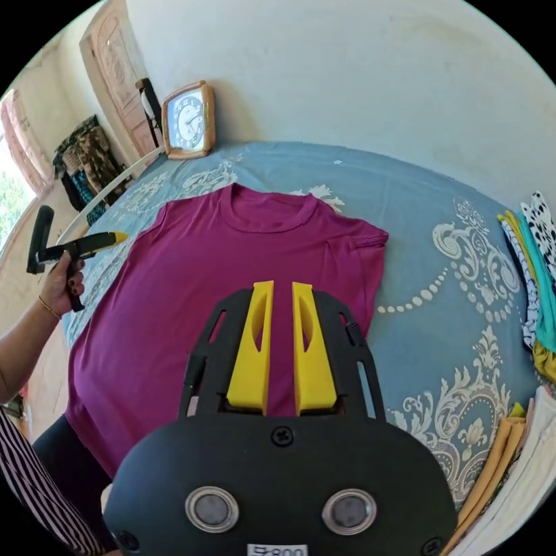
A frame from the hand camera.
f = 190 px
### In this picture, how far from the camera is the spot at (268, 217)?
382 mm

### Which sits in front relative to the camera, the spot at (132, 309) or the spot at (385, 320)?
the spot at (385, 320)

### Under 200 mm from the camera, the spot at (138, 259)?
no

